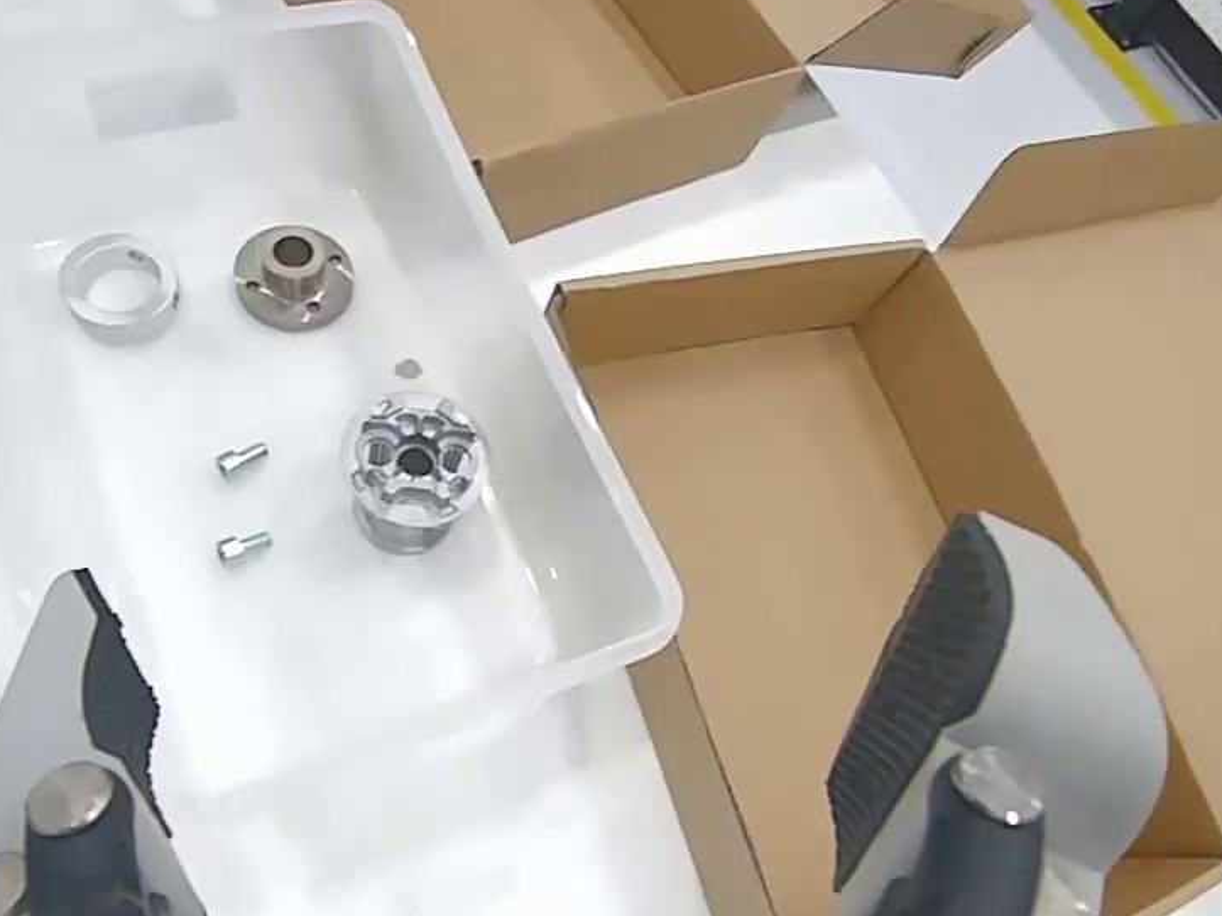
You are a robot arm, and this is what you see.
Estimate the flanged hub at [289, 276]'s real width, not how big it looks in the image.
About 0.055 m
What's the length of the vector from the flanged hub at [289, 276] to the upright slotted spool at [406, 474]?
About 0.127 m
